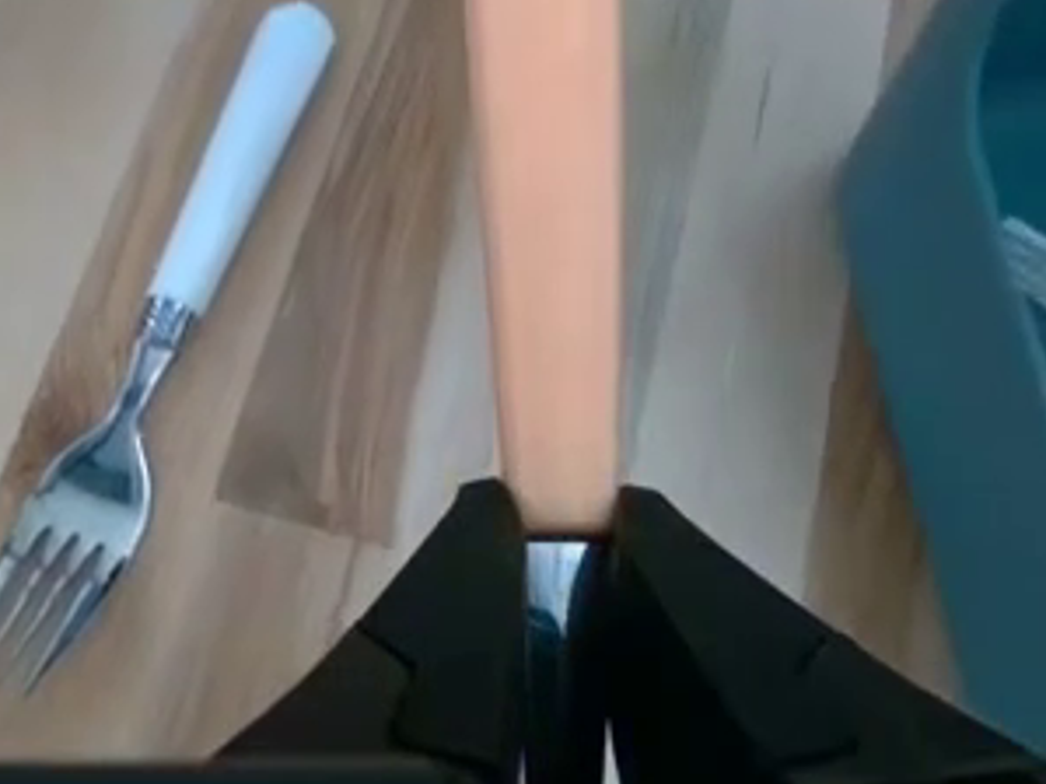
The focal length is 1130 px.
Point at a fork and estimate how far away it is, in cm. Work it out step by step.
Location: (82, 516)
Edges: (11, 663), (327, 27)
Apparent span = √((327 - 11)² + (663 - 27)²) = 710 px
Real span ≈ 16.0 cm
Depth = focal length × real span / apparent span = 1130 × 16.0 / 710 = 25.5 cm
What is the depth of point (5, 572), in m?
0.230
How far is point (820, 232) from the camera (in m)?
0.282
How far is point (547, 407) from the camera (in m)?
0.101
